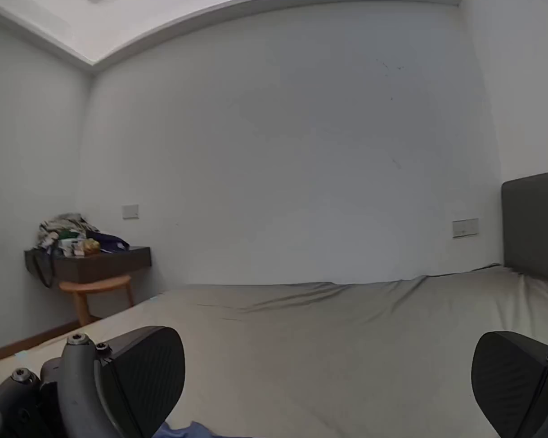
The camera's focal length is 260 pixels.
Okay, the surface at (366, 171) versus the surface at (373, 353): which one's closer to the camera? The surface at (373, 353).
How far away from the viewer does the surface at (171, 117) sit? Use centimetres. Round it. 164 centimetres.
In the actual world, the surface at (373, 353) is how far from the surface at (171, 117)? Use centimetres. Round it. 179 centimetres.
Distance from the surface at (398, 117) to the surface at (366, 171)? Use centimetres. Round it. 38 centimetres.
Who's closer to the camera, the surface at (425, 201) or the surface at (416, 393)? The surface at (416, 393).
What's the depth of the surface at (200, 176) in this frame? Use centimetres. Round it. 158 centimetres.
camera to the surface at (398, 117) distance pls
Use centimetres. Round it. 125 centimetres.
